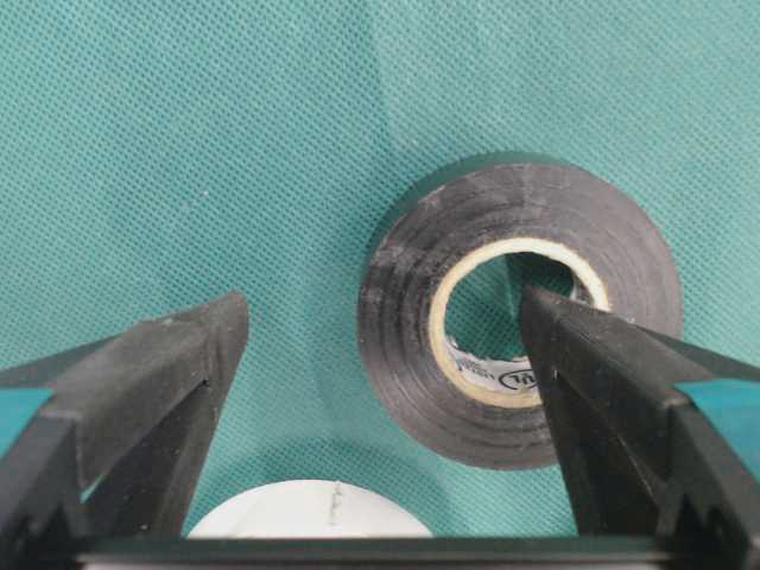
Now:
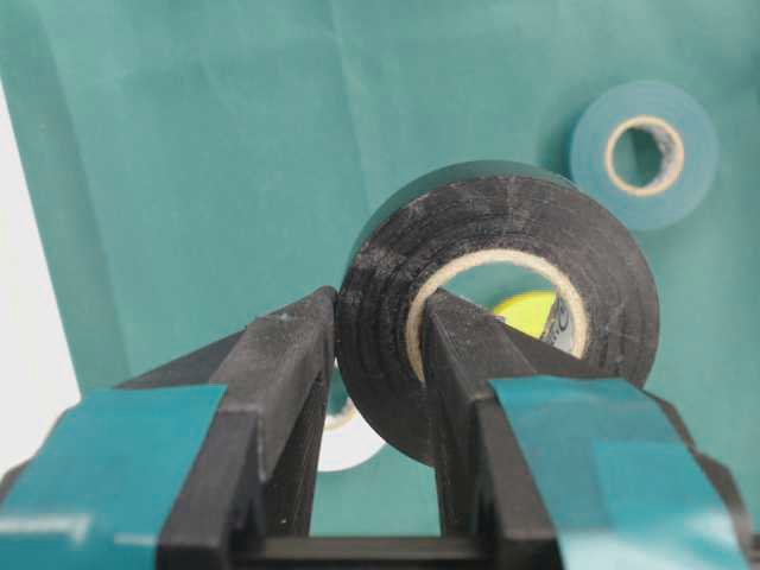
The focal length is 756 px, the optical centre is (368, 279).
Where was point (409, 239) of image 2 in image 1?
moved
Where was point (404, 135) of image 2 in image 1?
[500, 107]
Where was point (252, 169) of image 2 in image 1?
[146, 175]
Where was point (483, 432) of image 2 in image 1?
on the gripper
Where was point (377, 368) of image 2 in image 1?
moved
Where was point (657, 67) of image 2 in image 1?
out of view
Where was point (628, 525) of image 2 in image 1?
on the gripper
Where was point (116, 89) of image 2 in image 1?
out of view
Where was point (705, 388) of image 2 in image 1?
out of view
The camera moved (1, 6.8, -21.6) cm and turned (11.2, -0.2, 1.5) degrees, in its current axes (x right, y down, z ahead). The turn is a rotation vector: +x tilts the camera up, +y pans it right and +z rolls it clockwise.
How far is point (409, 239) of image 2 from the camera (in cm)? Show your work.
Match in image 1: it moved, so can't triangulate
Estimated depth ≈ 14.6 cm
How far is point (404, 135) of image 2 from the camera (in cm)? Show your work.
Match in image 1: (500, 107)
Lens distortion: small
With the camera's turn undone = (500, 107) rotated by (-11.2, 0.2, -1.5) degrees = (497, 254)
Shift in y = 254 − 135 = 119 px
Pixels from centre = 254 − 279 = -25 px
Depth = (focal length × move down − pixels from centre × move ahead) ÷ shift = (756 × 6.8 − (-25) × (-21.6)) ÷ 119 = (5140.8 − 540) ÷ 119 = 4600.8 ÷ 119 = 38.7 cm
